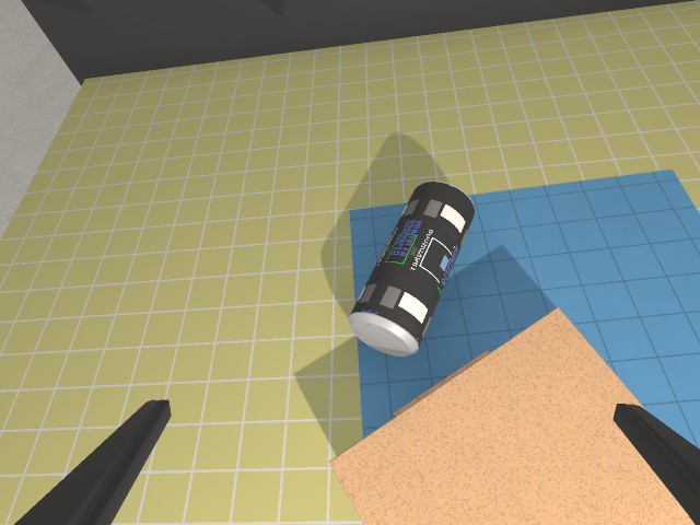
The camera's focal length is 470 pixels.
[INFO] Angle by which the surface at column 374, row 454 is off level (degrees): 12°
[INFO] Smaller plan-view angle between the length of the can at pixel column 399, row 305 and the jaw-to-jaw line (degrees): 65°
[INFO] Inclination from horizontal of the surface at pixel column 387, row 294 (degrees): 4°
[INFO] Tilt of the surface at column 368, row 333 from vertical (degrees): 0°
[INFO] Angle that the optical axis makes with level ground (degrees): 55°
